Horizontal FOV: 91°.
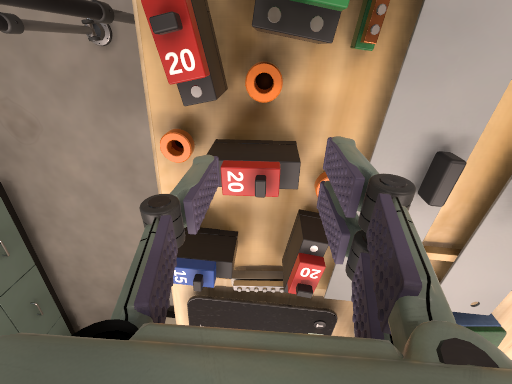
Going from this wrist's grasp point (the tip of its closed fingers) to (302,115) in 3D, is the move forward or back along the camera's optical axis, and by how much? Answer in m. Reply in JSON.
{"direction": "forward", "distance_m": 0.093}

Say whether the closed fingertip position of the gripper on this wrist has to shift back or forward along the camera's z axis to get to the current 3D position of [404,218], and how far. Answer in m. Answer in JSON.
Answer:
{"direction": "back", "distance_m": 0.060}

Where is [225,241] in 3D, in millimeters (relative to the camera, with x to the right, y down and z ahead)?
(-34, 54, 276)

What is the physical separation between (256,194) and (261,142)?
6.7 centimetres

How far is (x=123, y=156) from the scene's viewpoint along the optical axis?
122.4 centimetres

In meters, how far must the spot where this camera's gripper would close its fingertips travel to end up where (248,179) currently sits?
0.059

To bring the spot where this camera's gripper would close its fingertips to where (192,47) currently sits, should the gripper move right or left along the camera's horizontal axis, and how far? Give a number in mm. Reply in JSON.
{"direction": "left", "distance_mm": 44}

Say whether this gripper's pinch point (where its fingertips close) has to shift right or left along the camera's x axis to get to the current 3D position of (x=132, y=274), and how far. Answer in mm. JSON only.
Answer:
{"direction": "left", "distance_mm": 43}

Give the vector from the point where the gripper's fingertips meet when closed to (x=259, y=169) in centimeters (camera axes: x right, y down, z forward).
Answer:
(-0.4, -1.3, 5.2)

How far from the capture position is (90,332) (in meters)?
0.051

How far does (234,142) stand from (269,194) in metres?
0.067

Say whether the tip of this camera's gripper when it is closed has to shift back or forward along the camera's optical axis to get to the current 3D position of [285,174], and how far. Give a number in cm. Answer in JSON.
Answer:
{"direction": "forward", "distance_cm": 6.8}

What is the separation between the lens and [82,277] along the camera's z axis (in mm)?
1698

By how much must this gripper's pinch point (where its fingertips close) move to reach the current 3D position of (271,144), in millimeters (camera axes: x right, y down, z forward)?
(7, -40, 95)

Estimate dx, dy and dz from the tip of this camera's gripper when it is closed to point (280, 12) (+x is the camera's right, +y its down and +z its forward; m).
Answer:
(0.007, -0.101, 0.015)

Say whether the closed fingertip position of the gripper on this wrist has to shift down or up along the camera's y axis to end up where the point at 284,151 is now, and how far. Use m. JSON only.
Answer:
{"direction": "up", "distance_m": 0.031}

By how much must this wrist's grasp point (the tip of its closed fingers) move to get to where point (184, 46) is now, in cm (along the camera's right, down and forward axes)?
(-4.9, -8.2, 1.6)

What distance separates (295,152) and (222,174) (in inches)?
2.56

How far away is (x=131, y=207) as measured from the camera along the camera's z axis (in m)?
1.377

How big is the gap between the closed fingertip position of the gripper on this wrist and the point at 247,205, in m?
0.146
